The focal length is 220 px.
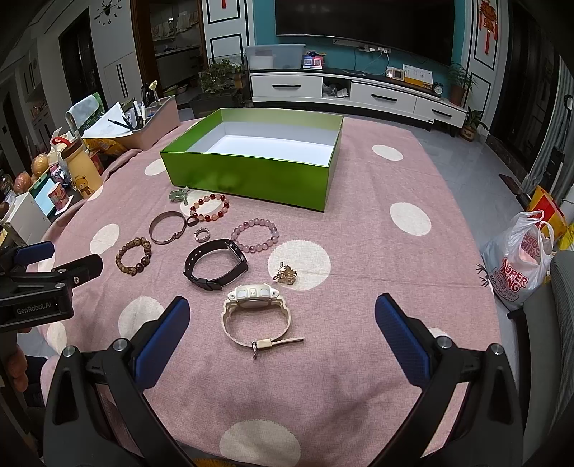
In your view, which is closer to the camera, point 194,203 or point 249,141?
point 194,203

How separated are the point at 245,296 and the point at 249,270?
2.59 inches

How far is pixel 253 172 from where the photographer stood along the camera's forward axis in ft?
0.944

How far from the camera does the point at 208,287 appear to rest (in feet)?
0.748

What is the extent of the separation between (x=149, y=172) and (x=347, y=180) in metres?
0.407

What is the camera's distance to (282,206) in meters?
0.318

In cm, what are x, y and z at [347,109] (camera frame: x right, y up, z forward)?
(55.2, 108.1, 165.6)

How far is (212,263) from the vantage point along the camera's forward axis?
0.844 ft

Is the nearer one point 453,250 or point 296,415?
point 296,415

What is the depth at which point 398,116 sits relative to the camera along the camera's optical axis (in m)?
1.599

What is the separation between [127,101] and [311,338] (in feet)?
2.722

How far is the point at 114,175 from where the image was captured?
0.415 m

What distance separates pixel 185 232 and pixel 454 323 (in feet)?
1.221

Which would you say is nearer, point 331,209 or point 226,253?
point 226,253

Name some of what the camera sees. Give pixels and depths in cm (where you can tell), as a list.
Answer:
- dark watch (214, 264): 25.6 cm
- printed plastic bag (520, 266)
- cream watch (255, 311): 21.7 cm

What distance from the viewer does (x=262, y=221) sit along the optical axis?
0.293 m

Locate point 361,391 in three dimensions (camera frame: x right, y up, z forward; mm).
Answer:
(72, -147, 158)

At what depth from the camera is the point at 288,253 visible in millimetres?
265
